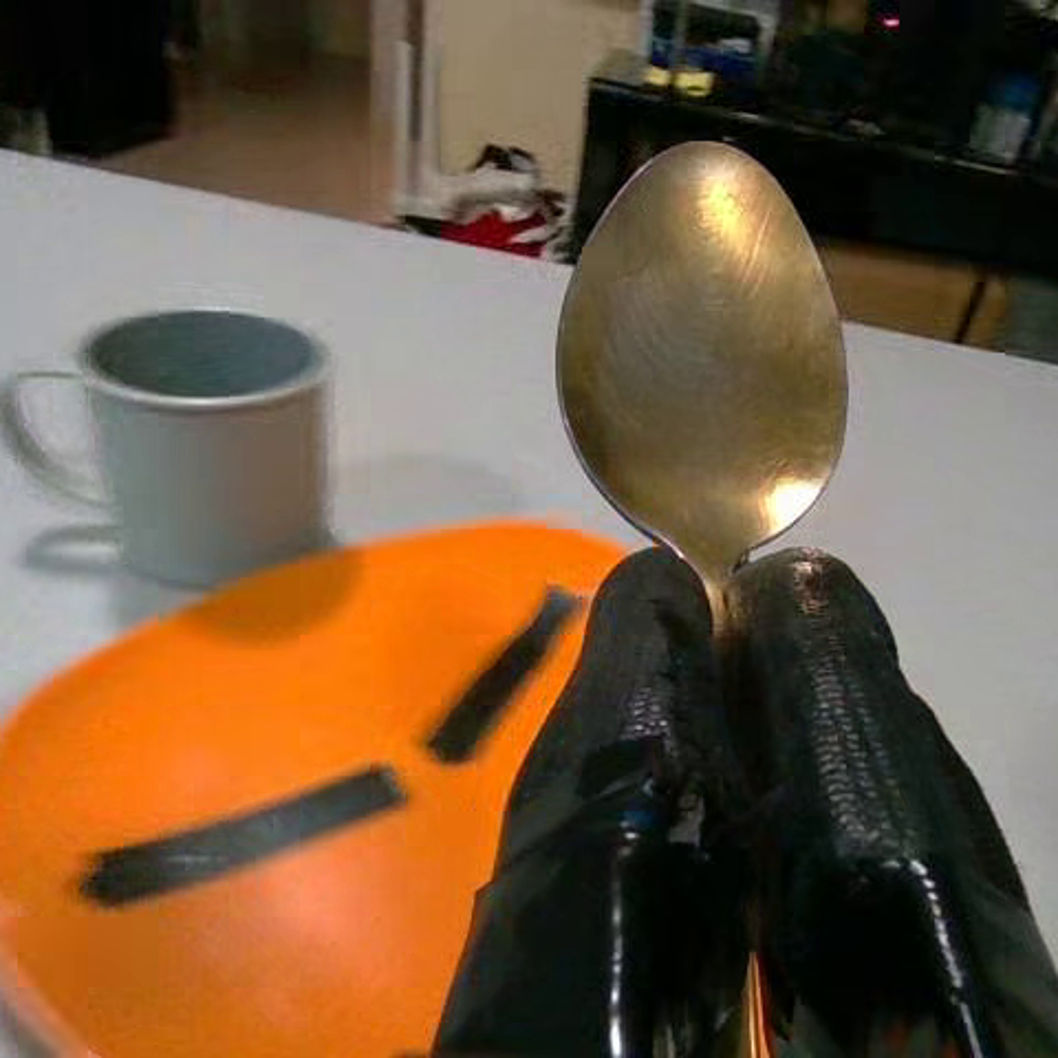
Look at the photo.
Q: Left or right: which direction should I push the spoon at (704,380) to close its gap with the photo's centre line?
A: left
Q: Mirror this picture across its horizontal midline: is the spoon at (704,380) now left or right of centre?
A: right
